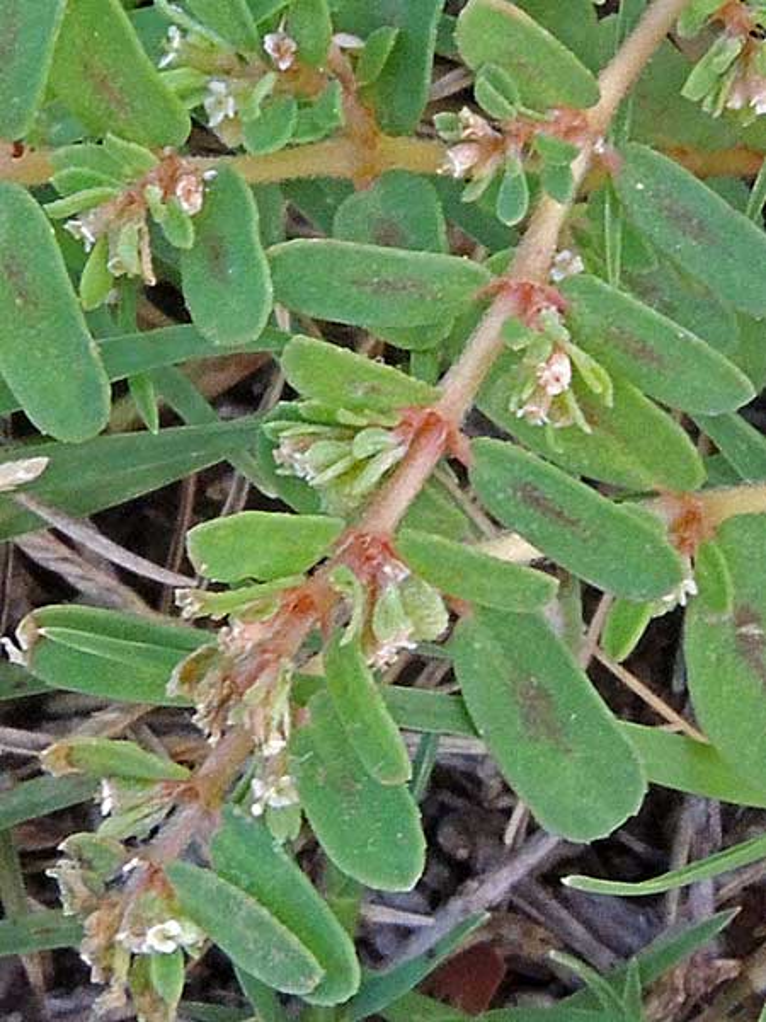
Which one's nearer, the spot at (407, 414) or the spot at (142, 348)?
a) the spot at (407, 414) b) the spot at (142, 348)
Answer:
a
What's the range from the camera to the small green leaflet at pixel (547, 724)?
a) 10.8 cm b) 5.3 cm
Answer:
a
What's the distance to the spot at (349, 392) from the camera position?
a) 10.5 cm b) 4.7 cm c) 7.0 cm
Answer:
a
